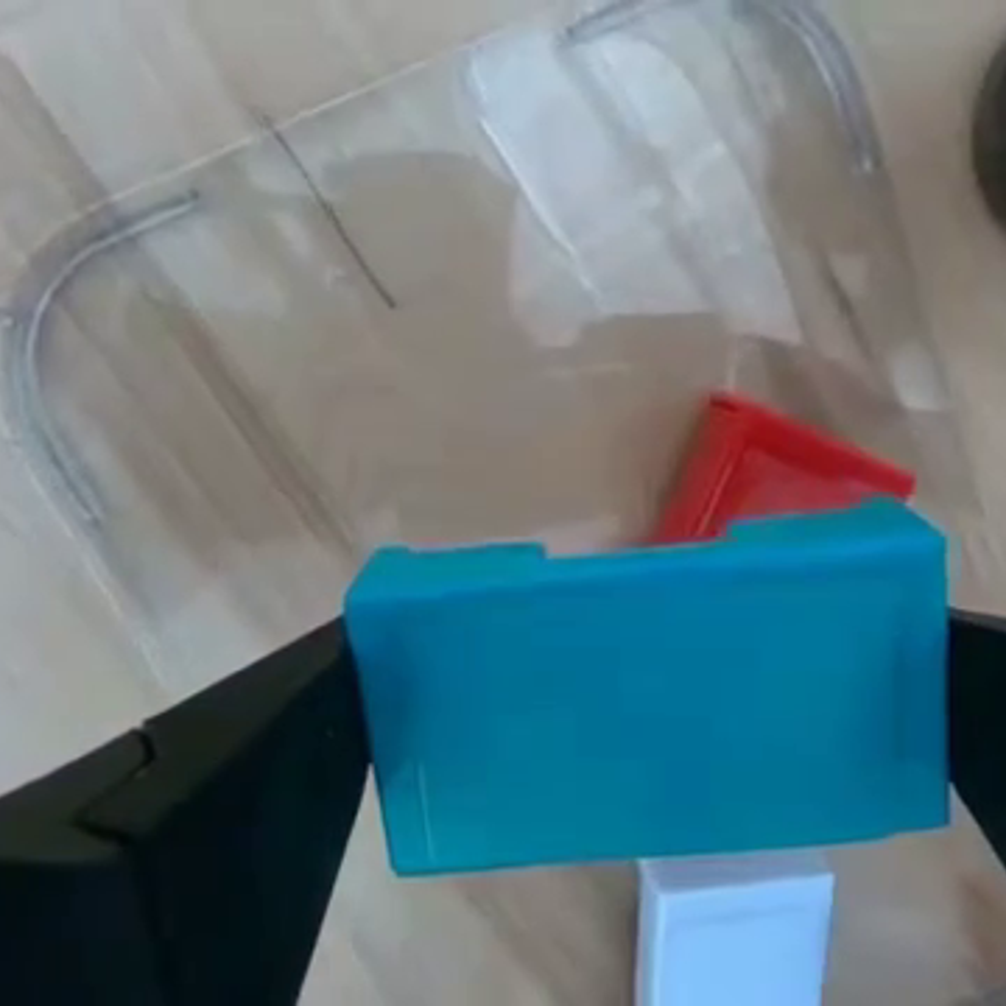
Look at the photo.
Q: is the teal block at (644, 672) thinner than 6 cm across
A: Yes
Q: What's the biggest dimension of the teal block at (644, 672)? Tell me briefly.
A: About 6.1 cm.
Q: which one closer to camera, the teal block at (644, 672) or the white block at (736, 937)? Tell me briefly.
A: Looks like the teal block.
Q: depth from camera for the red block at (758, 468)
Tell me briefly.
A: Estimated at 16.2 cm.
Q: Distance between the teal block at (644, 672) and the white block at (736, 937) please
Tell me briefly.
A: Looks like 10.7 cm.
